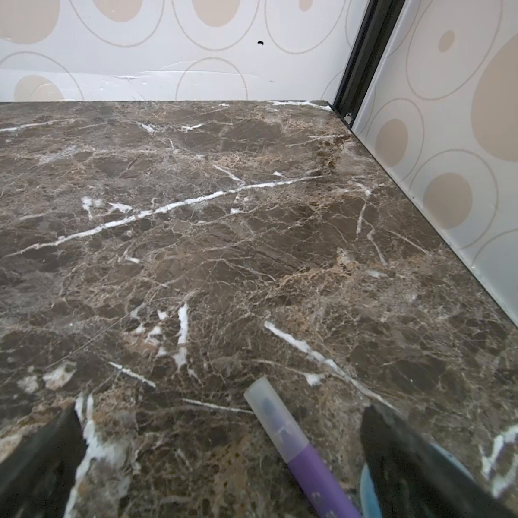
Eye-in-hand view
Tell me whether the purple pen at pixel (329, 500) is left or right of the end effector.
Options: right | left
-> right
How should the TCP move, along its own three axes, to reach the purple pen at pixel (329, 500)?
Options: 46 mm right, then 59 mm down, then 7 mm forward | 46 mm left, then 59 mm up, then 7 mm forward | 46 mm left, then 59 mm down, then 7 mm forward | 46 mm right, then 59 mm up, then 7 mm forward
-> 46 mm right, then 59 mm down, then 7 mm forward
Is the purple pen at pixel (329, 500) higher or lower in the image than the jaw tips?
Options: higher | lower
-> lower
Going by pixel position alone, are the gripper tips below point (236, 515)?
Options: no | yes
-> no
